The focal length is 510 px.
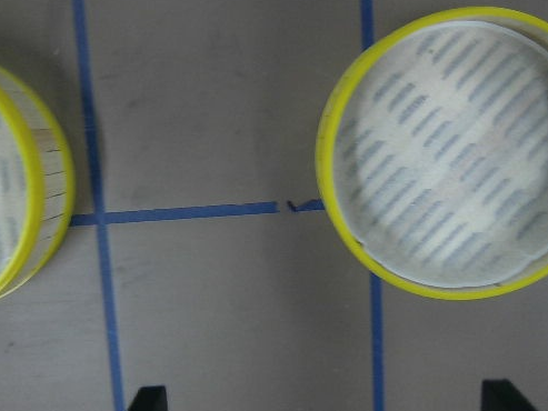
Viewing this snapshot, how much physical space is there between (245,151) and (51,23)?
0.628 feet

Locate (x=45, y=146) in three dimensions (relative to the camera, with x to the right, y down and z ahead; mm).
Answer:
(-177, -46, 401)

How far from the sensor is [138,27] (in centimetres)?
42.8

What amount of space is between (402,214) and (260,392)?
208 millimetres

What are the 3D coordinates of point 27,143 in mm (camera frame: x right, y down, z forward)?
(-181, -45, 382)

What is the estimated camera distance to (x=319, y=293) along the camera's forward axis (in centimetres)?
45.9

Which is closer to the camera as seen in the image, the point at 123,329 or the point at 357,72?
the point at 357,72

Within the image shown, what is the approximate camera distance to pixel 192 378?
47.2 cm

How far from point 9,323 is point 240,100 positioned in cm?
28.9

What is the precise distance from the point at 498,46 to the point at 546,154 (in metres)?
0.10

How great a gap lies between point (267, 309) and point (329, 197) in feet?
0.44

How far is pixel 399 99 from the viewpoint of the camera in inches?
16.27

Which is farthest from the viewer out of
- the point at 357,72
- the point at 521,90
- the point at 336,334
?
the point at 336,334

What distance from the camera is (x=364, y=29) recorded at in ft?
1.40

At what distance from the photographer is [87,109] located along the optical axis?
0.44m

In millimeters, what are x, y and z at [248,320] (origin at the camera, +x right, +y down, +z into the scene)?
(-23, 103, 463)

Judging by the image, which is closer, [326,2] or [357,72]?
[357,72]

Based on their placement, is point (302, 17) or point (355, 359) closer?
point (302, 17)

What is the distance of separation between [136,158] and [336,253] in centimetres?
19.3

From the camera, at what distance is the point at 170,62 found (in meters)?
0.43

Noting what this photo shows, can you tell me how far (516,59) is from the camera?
40.6 centimetres

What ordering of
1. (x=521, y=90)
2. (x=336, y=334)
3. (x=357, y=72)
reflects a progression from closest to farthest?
(x=357, y=72)
(x=521, y=90)
(x=336, y=334)

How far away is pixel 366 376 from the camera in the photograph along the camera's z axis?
469 millimetres
